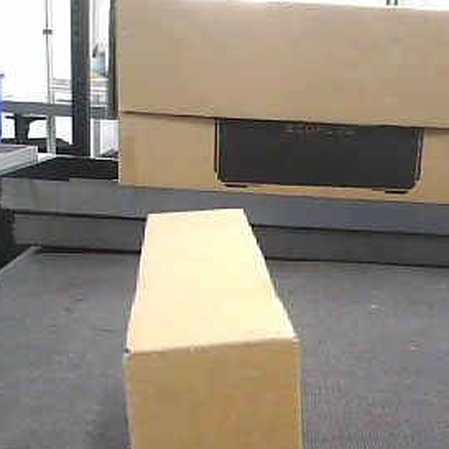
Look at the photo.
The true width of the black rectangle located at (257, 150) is 3 inches.
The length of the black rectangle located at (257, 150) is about 9 inches.
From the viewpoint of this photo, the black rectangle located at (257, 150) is 37 inches away.
